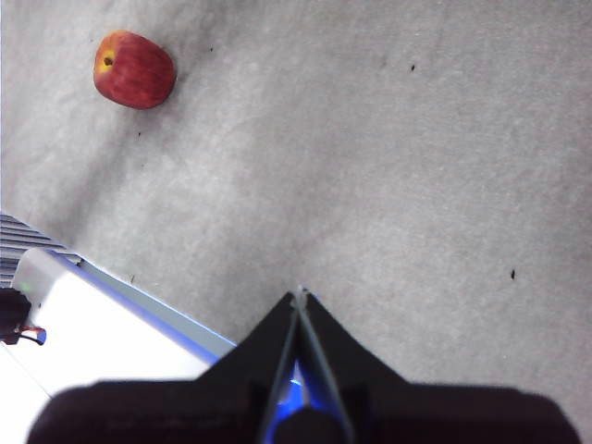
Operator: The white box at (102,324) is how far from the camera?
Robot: About 44.5 cm from the camera.
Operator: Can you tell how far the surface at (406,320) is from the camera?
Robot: 29.1 cm or so.
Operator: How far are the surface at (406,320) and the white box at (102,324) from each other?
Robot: Straight line: 32.7 cm.
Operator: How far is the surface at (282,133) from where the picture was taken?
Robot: It's about 36.5 cm away.
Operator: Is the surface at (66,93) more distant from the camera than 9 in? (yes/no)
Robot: Yes
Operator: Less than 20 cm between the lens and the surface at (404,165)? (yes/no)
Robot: No
